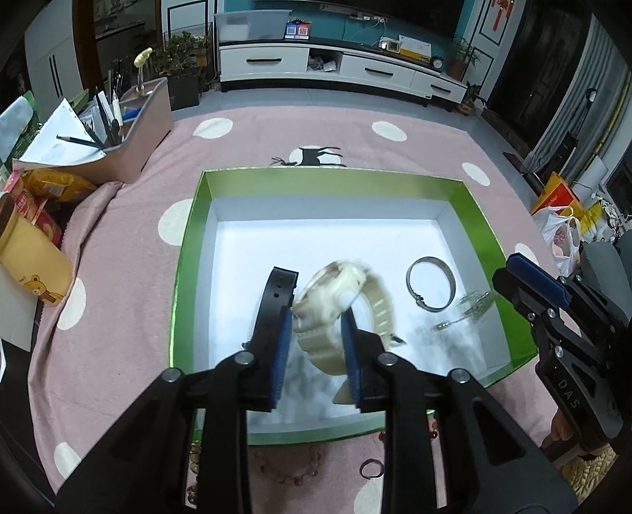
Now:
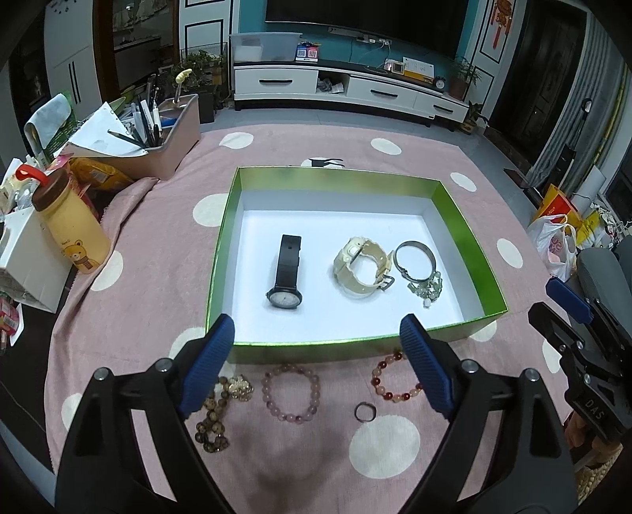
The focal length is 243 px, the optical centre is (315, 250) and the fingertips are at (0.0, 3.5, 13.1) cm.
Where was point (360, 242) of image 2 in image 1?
[359, 278]
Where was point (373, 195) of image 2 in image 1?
[378, 197]
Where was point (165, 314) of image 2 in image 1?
[135, 362]
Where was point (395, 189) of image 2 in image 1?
[405, 190]
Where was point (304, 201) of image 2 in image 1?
[293, 207]
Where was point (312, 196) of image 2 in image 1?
[302, 202]
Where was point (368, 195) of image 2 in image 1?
[372, 198]
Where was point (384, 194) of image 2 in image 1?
[393, 196]
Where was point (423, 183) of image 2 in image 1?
[440, 183]
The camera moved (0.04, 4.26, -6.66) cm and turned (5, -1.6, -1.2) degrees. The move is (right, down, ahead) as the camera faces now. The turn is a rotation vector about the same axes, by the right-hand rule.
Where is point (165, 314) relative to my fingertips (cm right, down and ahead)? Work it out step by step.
Match in image 1: (135, 362)
Lens distortion: too large to triangulate
Estimated depth: about 21.8 cm
Right of the camera: about -16.2 cm
Down from the camera: about 6.9 cm
Offset = (right, down, depth) - fingertips = (-16.2, 6.9, 21.8) - (0.0, 3.5, 13.1) = (-16.2, 3.4, 8.7) cm
Would closing now pinch that exact spot? no
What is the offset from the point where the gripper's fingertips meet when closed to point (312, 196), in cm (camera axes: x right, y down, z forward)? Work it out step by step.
Match in image 1: (302, 202)
Lens distortion: small
With the camera's turn undone = (302, 202) rotated by (-5, 1.6, 1.2) degrees = (310, 224)
Disparity in y = 224 - 196 = 28 px
Pixels from centre = 224 - 250 = -26 px
Depth = (focal length * move down - pixels from centre * move ahead) / disparity = (243 * 4.26 - (-26) * (-6.66)) / 28 = (1035.18 - 173.16) / 28 = 862.02 / 28 = 30.8 cm
Right of the camera: about -0.5 cm
Down from the camera: about -7.0 cm
Offset = (right, down, depth) - fingertips = (-0.5, -7.0, 30.8) - (0.0, 3.5, 13.1) = (-0.5, -10.5, 17.7) cm
Would closing now pinch that exact spot? no
